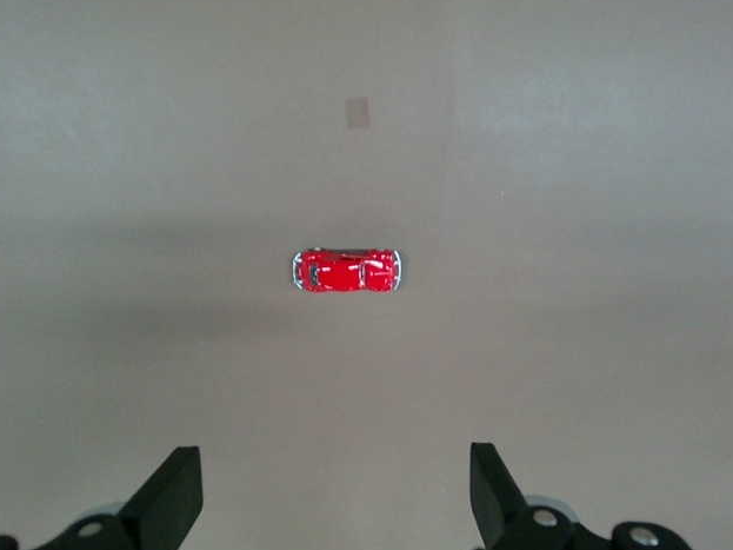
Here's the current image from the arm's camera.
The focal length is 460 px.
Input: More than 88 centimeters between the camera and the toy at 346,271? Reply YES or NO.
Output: NO
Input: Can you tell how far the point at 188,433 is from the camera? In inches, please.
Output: roughly 21.8 inches
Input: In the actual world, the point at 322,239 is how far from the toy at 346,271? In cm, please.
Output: roughly 4.8 centimeters
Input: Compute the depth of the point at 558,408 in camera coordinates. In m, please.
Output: roughly 0.562 meters
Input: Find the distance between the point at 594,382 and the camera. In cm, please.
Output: roughly 55.5 centimeters
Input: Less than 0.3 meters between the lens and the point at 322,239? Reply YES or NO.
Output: NO
